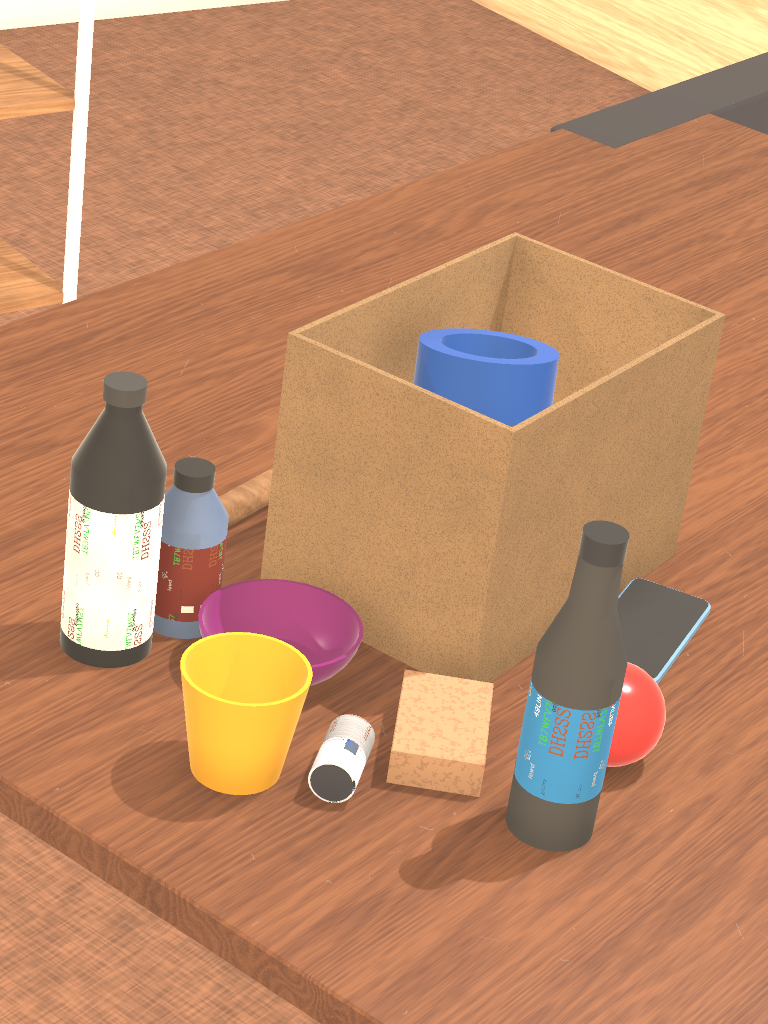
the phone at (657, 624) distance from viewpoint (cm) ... 183
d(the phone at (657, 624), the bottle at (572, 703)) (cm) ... 33
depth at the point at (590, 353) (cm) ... 192
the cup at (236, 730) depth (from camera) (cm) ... 154
